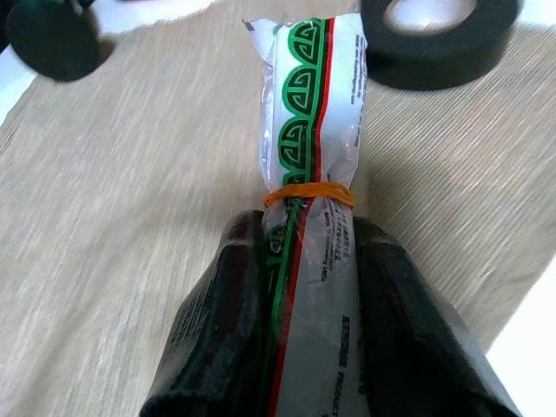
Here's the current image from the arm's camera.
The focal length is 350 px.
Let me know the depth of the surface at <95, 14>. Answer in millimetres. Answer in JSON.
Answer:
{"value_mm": 277}
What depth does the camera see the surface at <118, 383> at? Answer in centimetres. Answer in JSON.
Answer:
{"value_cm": 10.8}
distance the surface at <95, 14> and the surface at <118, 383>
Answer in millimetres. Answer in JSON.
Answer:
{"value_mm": 284}
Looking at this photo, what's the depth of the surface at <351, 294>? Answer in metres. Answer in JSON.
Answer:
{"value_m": 0.071}
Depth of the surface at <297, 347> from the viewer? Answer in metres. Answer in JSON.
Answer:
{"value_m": 0.064}
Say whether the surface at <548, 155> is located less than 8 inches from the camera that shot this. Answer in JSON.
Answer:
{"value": true}
